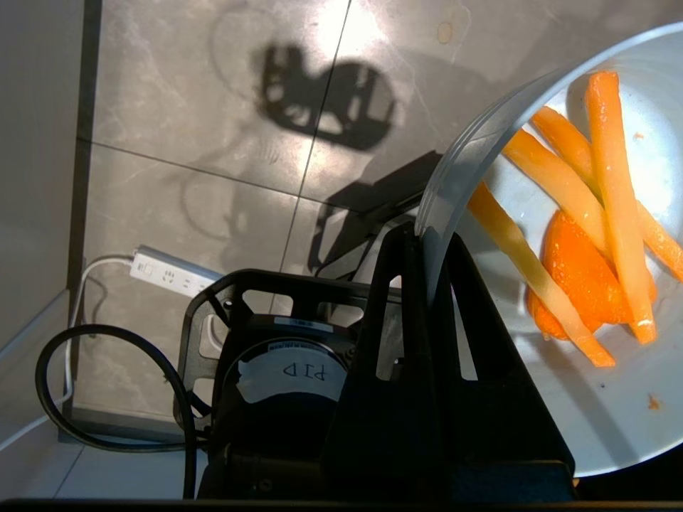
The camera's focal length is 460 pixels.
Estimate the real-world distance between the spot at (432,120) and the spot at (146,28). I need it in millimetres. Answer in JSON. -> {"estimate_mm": 504}
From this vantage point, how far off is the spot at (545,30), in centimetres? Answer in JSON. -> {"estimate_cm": 79.7}
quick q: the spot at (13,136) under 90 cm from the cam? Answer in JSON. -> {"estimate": true}
